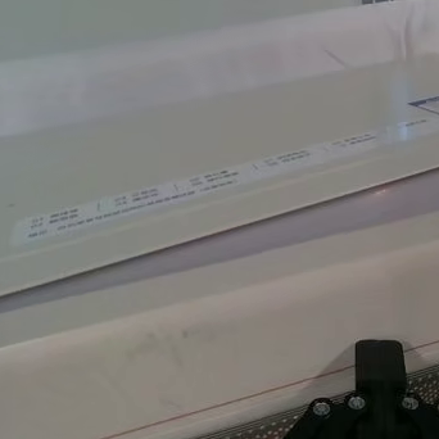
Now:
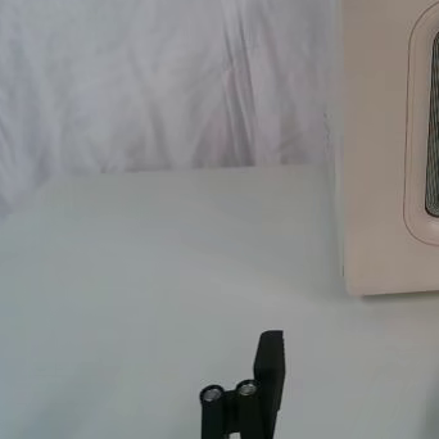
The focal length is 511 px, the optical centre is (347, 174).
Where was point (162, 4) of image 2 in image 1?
out of view
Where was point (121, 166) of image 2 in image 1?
out of view
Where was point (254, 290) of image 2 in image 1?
out of view
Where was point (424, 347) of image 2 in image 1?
out of view
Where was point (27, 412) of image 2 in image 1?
out of view
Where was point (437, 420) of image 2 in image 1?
out of view
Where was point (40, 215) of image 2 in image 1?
out of view
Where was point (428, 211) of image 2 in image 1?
out of view
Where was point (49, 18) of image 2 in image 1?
out of view
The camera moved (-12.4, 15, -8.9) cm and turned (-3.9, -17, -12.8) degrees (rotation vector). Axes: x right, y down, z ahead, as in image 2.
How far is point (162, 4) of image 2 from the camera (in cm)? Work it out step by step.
Same point in image 1: out of view, so can't triangulate
Depth by eye ≈ 60.3 cm
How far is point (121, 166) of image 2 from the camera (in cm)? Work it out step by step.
Same point in image 1: out of view, so can't triangulate
Depth by eye ≈ 67.5 cm
